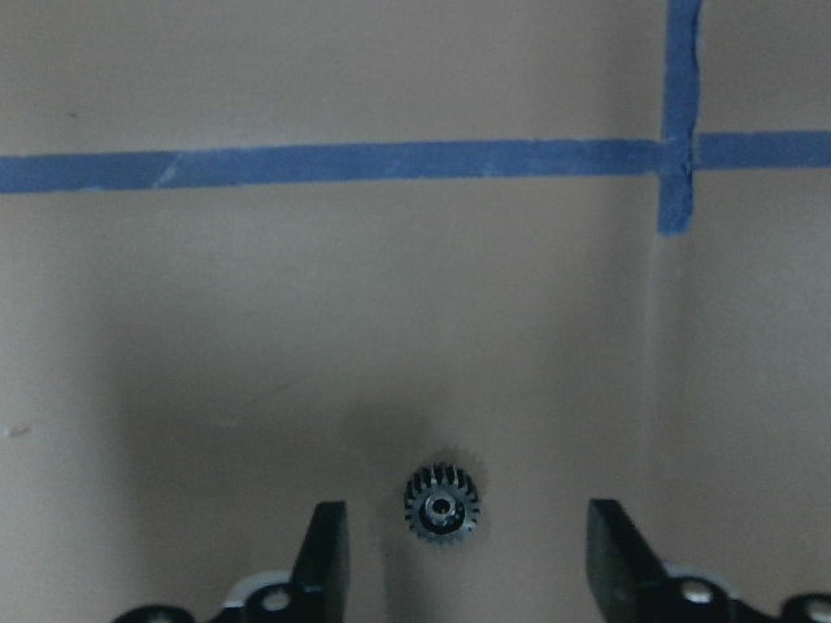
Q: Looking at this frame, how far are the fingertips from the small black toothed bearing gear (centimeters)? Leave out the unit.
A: 1.8
